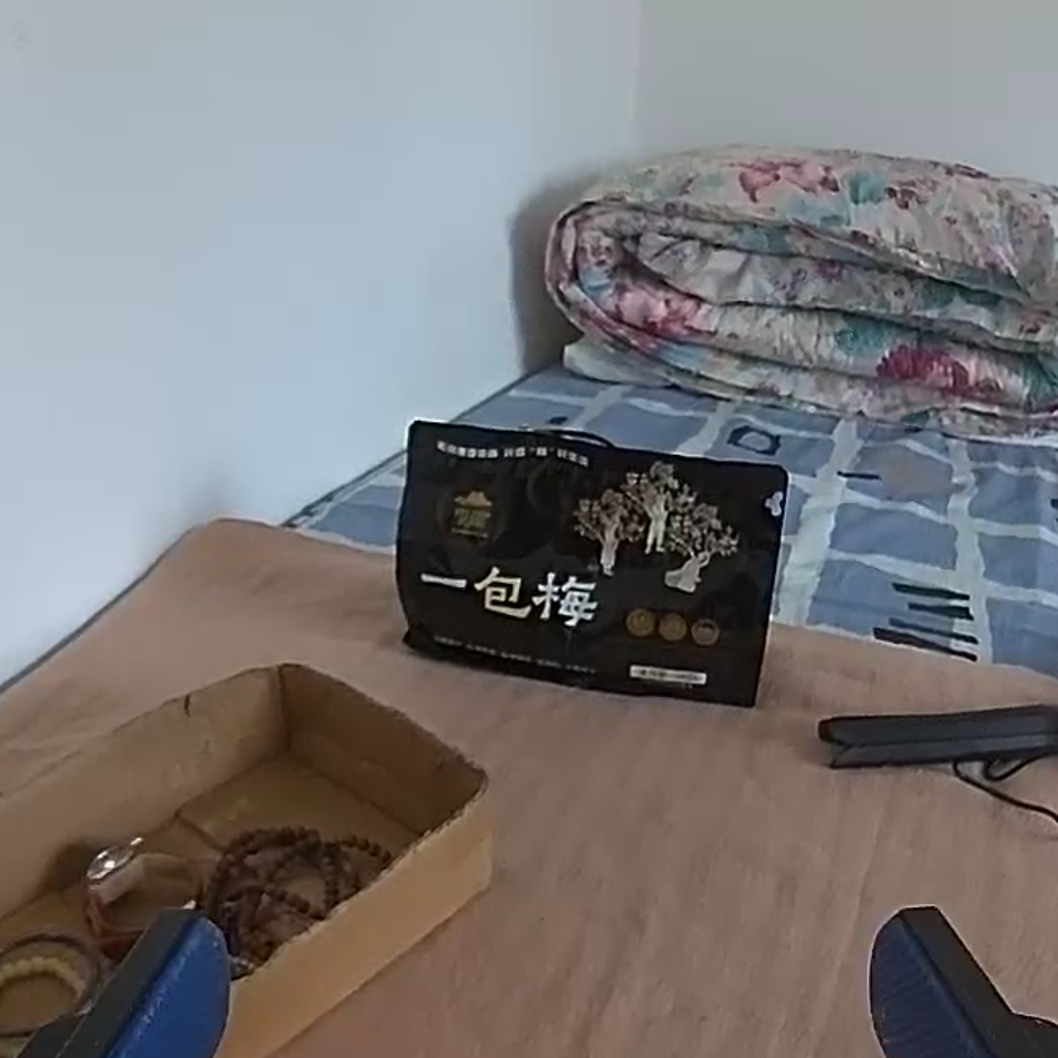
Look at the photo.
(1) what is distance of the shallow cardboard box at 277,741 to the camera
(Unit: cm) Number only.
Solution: 54.2
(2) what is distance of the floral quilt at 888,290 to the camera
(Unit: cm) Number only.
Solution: 109.0
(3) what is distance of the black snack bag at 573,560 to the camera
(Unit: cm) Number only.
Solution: 59.7
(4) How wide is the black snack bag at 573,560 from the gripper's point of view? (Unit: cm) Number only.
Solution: 15.0
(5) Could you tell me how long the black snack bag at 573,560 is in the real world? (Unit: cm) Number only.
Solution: 23.1
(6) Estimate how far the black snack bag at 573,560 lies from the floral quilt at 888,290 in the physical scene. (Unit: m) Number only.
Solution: 0.735
